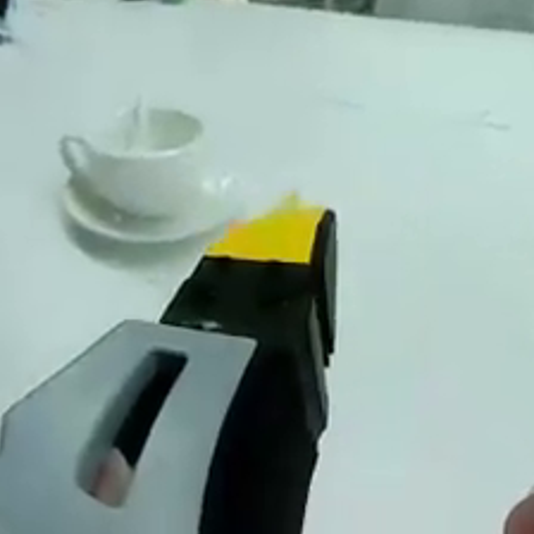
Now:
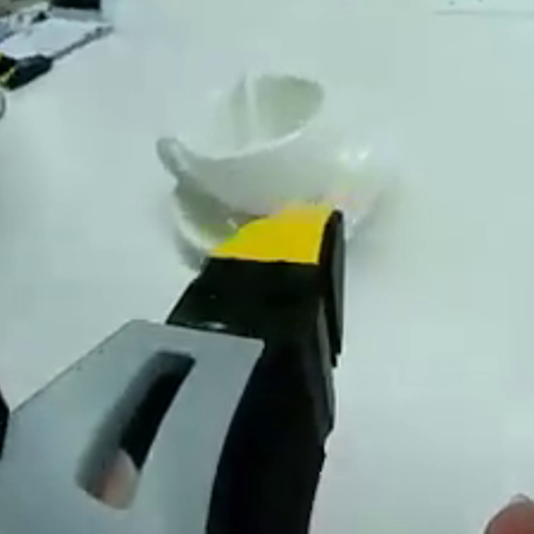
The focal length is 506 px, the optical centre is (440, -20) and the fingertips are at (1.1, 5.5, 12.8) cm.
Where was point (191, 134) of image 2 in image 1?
[92, 136]
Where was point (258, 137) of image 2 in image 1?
[143, 147]
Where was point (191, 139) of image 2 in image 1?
[93, 139]
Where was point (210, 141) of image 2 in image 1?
[108, 143]
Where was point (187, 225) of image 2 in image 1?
[80, 212]
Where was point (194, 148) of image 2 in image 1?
[95, 146]
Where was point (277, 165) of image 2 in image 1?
[153, 174]
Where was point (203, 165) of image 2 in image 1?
[101, 162]
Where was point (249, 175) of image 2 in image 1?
[133, 178]
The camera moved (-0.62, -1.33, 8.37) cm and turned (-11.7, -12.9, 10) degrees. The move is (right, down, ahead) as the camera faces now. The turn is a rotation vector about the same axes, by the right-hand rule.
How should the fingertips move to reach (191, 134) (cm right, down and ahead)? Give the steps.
In image 1: (92, 136)
Lens distortion: too large to triangulate
Depth by eye ≈ 27.1 cm
Right of the camera ≈ -15.1 cm
Down from the camera ≈ 9.4 cm
Offset = (right, down, depth) − fingertips = (-15.1, 9.4, 27.1) − (1.1, 5.5, 12.8) = (-16.2, 3.9, 14.3) cm
Would the fingertips close on that exact spot? no
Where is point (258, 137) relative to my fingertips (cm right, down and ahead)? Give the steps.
In image 1: (143, 147)
Lens distortion: too large to triangulate
Depth by eye ≈ 31.6 cm
Right of the camera ≈ -12.4 cm
Down from the camera ≈ 10.7 cm
Offset = (right, down, depth) − fingertips = (-12.4, 10.7, 31.6) − (1.1, 5.5, 12.8) = (-13.5, 5.2, 18.8) cm
Would the fingertips close on that exact spot? no
